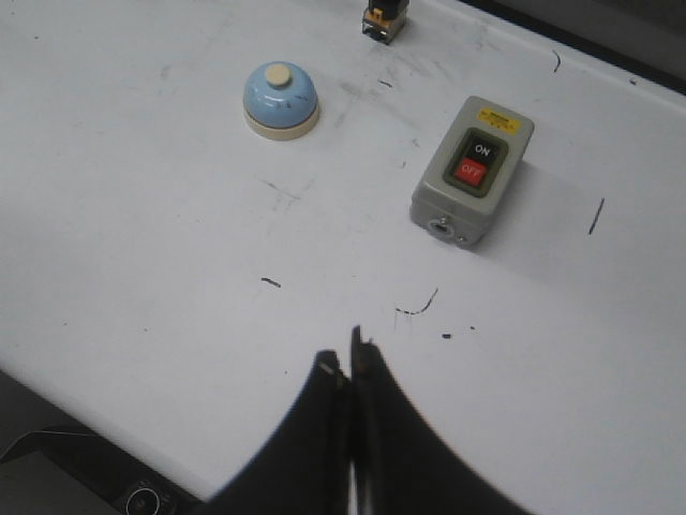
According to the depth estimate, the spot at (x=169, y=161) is 42 centimeters from the camera.
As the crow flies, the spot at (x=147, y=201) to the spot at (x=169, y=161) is 4 centimeters.
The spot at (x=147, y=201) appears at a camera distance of 40 centimeters.
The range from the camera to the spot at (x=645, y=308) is 39 centimeters.
